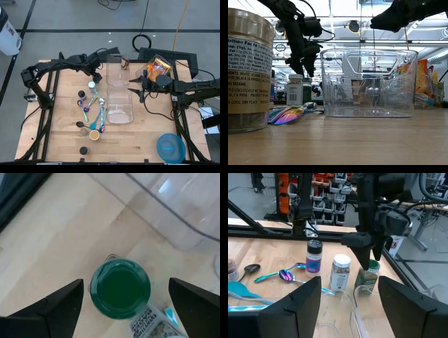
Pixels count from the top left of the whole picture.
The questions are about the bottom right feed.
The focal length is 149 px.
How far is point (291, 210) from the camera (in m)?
0.57
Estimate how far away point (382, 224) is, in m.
0.32
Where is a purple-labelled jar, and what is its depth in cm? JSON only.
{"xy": [313, 256], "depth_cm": 42.2}
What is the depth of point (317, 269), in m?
0.45
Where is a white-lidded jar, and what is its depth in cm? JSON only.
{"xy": [340, 272], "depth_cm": 38.7}
